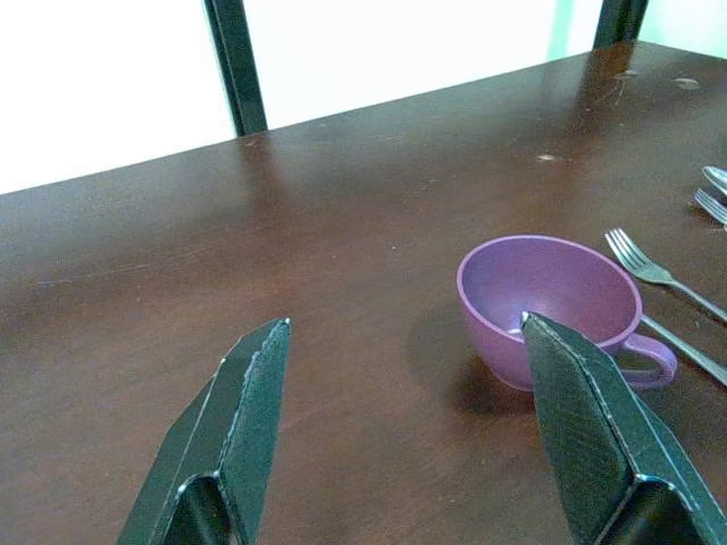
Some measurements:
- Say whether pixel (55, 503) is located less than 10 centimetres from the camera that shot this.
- no
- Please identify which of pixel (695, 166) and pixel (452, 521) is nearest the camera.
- pixel (452, 521)
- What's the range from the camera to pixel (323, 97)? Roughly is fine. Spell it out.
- seventy-two centimetres
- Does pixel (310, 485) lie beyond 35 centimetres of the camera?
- no
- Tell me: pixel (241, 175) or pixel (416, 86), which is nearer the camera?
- pixel (241, 175)
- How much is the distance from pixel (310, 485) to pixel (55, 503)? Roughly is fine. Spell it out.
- thirteen centimetres
